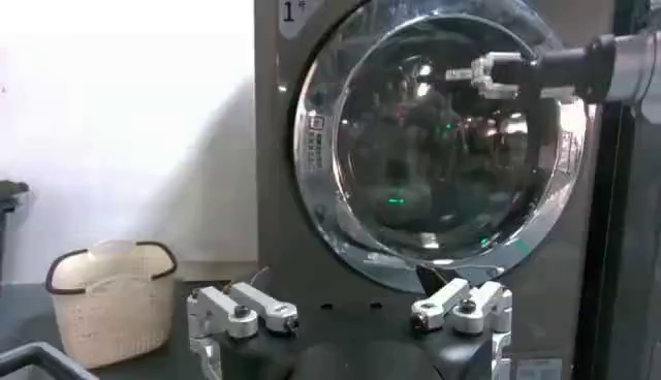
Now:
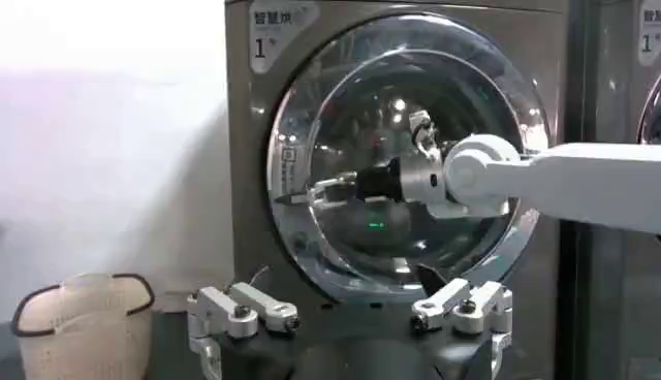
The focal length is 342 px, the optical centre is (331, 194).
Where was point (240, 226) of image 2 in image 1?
[263, 196]
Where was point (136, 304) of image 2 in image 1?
[160, 269]
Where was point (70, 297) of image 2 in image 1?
[98, 261]
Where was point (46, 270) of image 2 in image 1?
[75, 234]
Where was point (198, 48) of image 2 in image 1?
[220, 16]
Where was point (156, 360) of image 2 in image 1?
[178, 324]
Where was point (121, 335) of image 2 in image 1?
[146, 297]
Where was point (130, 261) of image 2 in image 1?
[154, 229]
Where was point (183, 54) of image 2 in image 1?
[205, 23]
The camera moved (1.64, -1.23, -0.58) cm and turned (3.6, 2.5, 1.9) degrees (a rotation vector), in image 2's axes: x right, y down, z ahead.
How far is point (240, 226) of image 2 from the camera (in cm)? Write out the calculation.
In image 1: (263, 196)
Lens distortion: small
With the camera's turn undone = (263, 196) rotated by (-3.6, -2.5, -1.9) degrees = (248, 220)
Disparity in x = 248 - 240 = 8 px, too small to triangulate
Depth by eye ≈ 63.6 cm
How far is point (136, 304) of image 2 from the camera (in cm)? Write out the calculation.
In image 1: (160, 269)
Lens distortion: small
With the camera's turn undone = (160, 269) rotated by (-3.6, -2.5, -1.9) degrees = (141, 300)
Disparity in x = 141 - 136 = 5 px, too small to triangulate
Depth by eye ≈ 105.4 cm
